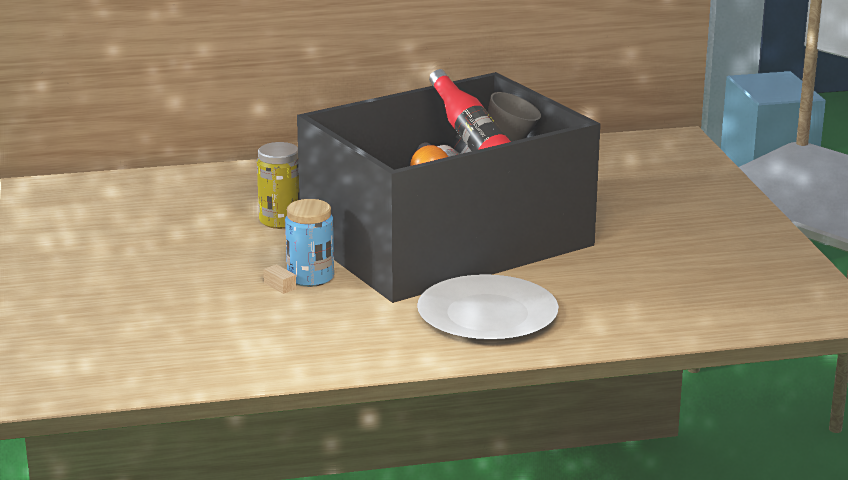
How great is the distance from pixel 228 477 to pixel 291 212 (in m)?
1.00

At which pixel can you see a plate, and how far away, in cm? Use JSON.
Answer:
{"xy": [487, 306], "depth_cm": 264.3}

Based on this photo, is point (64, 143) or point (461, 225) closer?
point (461, 225)

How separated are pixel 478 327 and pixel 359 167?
0.32 metres

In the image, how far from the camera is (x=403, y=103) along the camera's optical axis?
113.92 inches

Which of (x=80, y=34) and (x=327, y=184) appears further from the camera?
(x=80, y=34)

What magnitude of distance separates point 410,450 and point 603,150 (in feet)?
2.58

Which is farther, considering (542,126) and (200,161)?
(200,161)

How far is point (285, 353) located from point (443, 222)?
340mm

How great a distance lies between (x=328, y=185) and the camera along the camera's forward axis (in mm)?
2759

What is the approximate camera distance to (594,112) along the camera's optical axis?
3322mm

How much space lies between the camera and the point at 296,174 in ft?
9.46

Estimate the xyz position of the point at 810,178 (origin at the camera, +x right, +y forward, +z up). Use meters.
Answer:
(0.871, 3.812, 0.139)

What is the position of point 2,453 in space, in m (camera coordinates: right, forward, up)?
(-0.901, 3.618, -0.456)

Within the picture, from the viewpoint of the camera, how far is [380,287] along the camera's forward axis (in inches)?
105.68

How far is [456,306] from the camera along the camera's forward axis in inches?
104.04

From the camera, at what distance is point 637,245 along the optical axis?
2.86 meters

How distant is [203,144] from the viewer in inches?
125.37
